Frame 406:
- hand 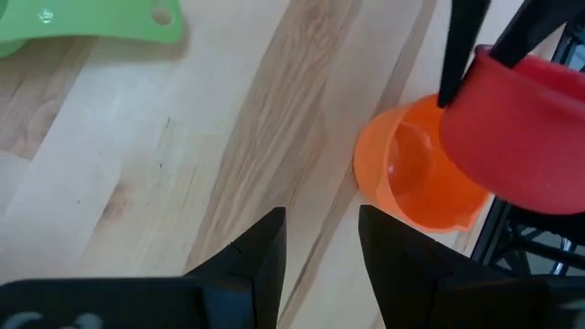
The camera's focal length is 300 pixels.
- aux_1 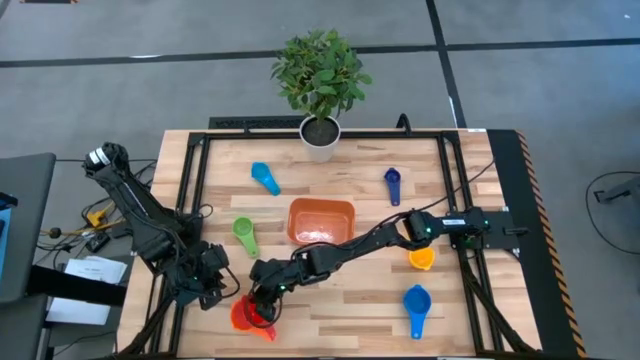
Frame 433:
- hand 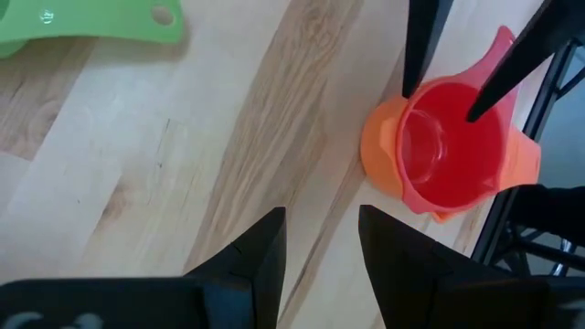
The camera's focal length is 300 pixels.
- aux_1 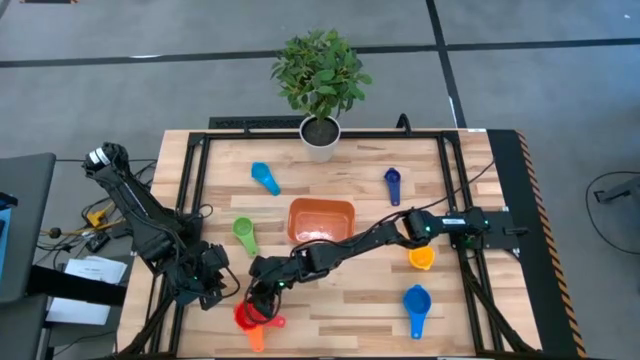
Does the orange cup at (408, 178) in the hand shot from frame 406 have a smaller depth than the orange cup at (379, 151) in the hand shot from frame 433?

no

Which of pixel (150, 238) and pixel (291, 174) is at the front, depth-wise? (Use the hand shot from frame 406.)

pixel (150, 238)

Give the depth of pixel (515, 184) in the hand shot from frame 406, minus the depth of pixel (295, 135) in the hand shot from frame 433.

-8.4 centimeters

